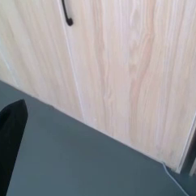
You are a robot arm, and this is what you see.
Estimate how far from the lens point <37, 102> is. About 1.416 m.
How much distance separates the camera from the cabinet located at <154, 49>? That's 0.654 m.
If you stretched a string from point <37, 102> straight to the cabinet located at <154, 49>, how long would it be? Roughly 0.902 m in a straight line.
